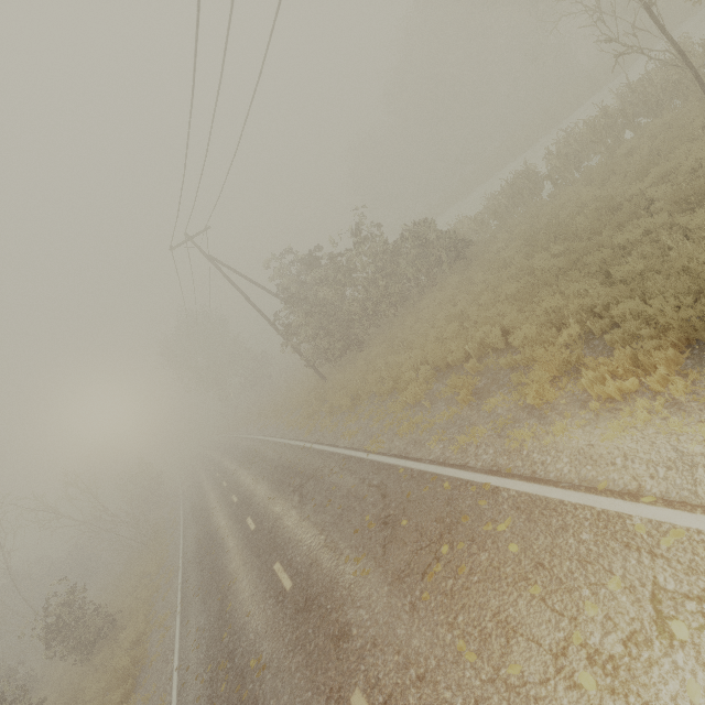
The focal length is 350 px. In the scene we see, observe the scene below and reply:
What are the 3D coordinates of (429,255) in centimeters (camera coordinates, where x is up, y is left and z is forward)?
(502, -394, 1816)

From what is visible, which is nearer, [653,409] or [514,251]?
[653,409]

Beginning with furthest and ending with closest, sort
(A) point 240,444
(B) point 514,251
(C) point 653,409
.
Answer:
1. (A) point 240,444
2. (B) point 514,251
3. (C) point 653,409

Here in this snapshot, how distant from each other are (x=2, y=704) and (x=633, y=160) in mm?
27894

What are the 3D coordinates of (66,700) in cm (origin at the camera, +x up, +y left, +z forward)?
(-1410, 1160, 1430)

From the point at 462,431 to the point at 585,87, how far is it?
33.9 m

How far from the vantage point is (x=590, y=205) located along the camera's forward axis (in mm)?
10711

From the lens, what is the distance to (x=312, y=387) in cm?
2317

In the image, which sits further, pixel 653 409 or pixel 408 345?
pixel 408 345

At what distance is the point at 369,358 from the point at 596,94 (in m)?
27.2

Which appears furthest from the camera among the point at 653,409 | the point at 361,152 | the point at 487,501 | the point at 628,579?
the point at 361,152

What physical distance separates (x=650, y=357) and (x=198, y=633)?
1265 cm

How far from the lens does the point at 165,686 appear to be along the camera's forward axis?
9.55 m

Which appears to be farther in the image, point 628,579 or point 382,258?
point 382,258

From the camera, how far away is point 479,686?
12.6 ft

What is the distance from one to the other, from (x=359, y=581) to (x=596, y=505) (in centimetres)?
425

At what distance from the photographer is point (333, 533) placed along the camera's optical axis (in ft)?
27.4

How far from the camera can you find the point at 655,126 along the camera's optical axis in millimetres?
11078

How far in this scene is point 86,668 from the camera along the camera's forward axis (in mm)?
15328

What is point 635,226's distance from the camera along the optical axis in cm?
850
